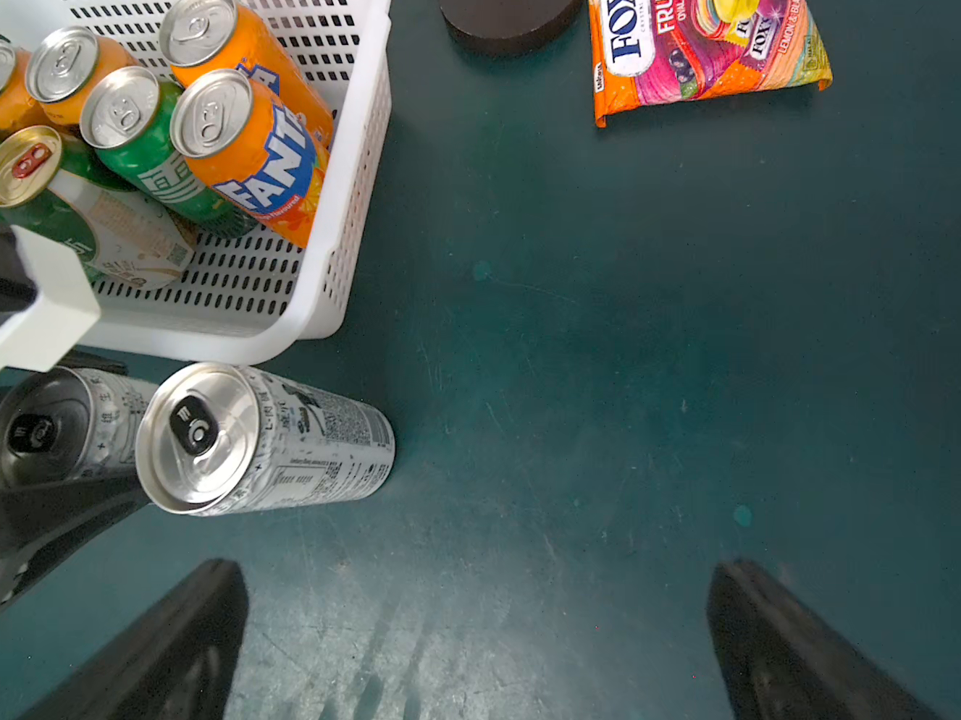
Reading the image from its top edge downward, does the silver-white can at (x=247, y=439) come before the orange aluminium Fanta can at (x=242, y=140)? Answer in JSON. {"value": "no"}
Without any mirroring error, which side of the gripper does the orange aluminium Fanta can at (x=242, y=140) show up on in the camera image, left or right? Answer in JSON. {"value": "left"}
